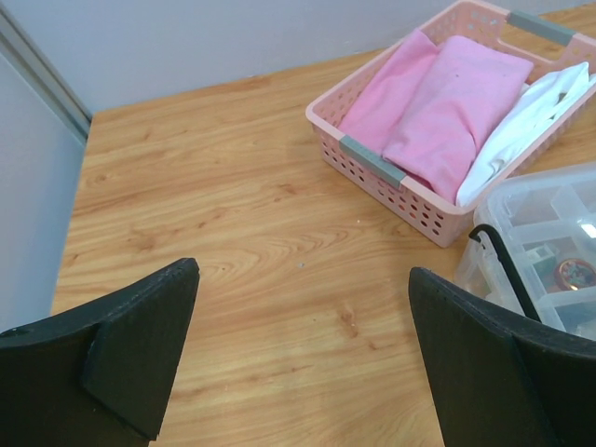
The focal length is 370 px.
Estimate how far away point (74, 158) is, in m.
0.558
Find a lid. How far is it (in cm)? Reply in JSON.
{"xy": [543, 211], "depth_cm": 24.6}
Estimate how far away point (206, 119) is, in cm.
54.2
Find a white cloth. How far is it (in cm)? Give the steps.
Pixel: (555, 92)
Edge pixels: (506, 117), (531, 143)
Span in pixels = sqrt((531 - 506)^2 + (143 - 117)^2) = 36 px
Physical span: about 3.7 cm
Distance = focal length * physical span / span in pixels = 370 * 3.7 / 36 = 38.0 cm
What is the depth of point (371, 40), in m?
0.568
